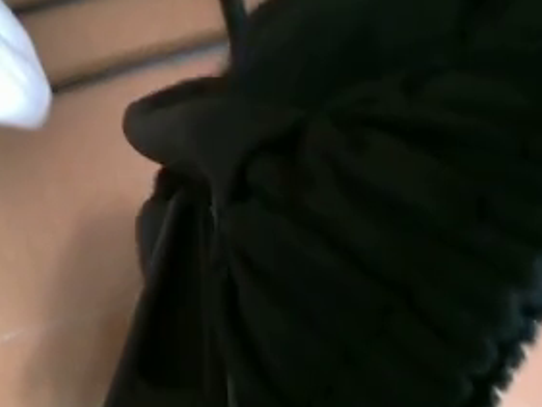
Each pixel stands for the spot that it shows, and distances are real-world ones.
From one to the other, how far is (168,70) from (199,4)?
149 mm

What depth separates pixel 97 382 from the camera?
1.187m

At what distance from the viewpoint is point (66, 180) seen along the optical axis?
1.200 meters

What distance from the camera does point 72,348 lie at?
118.5cm

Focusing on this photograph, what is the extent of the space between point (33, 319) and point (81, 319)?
93 mm

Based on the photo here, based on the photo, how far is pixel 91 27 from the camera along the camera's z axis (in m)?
1.222

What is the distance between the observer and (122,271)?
1217 millimetres

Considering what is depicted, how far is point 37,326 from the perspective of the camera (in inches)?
46.13

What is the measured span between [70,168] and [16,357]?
0.382 m

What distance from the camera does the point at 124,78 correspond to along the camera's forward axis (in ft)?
4.049

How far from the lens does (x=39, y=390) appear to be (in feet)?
3.818

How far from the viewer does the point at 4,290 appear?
116.2 cm

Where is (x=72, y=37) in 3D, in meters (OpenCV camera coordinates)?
(-0.391, -0.328, 1.213)

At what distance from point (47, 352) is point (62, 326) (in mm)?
57

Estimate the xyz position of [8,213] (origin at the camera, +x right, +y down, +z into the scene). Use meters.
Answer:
(-0.507, 0.017, 1.171)

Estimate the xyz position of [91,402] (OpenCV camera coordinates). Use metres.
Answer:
(-0.346, 0.384, 1.176)
